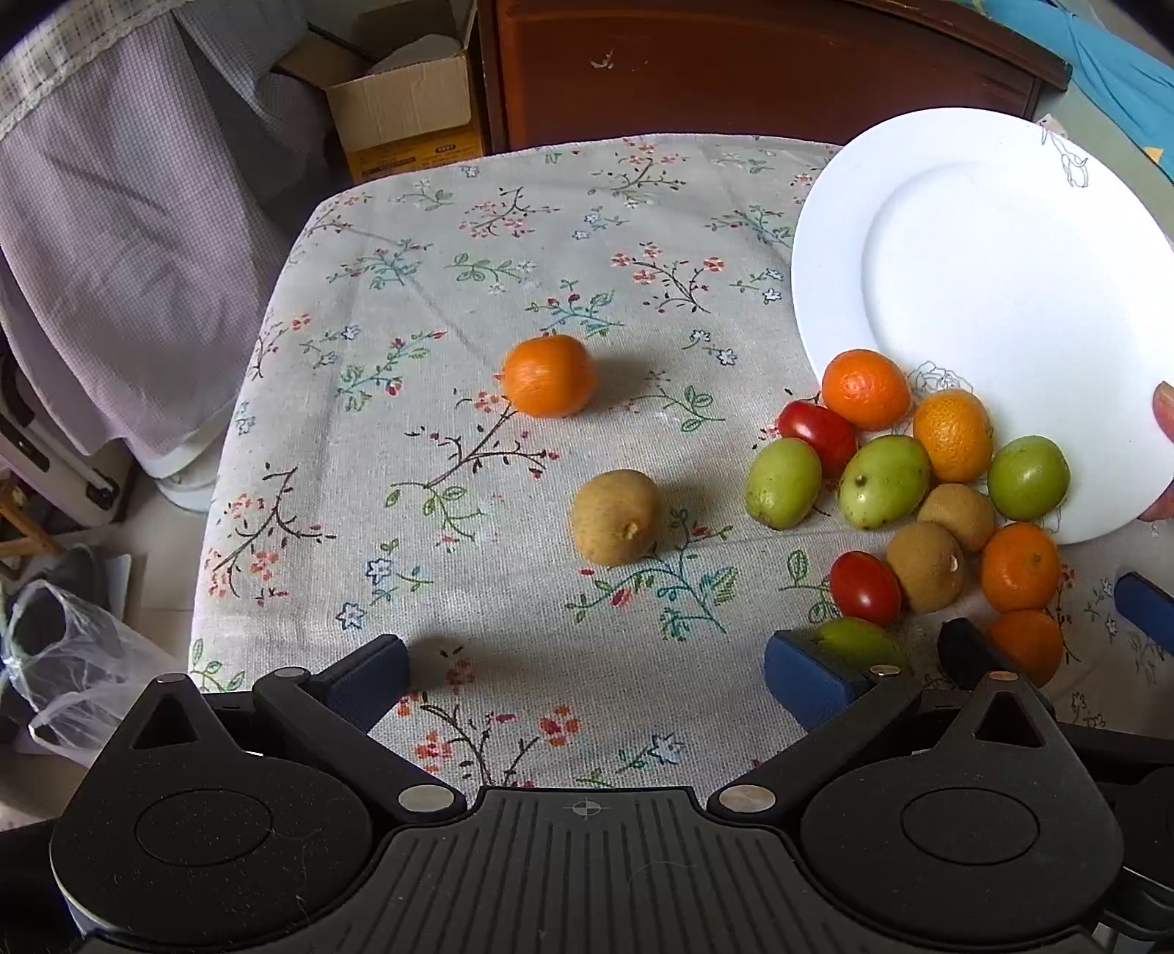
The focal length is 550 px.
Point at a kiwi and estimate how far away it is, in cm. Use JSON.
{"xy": [617, 505], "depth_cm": 15.6}
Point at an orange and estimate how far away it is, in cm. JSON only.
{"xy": [548, 376], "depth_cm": 18.2}
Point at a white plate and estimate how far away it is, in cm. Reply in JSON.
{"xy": [972, 246], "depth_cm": 16.7}
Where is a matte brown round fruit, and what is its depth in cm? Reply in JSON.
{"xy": [960, 508], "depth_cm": 15.4}
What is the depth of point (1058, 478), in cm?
14.4
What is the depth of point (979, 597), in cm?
15.6
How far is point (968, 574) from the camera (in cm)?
16.0
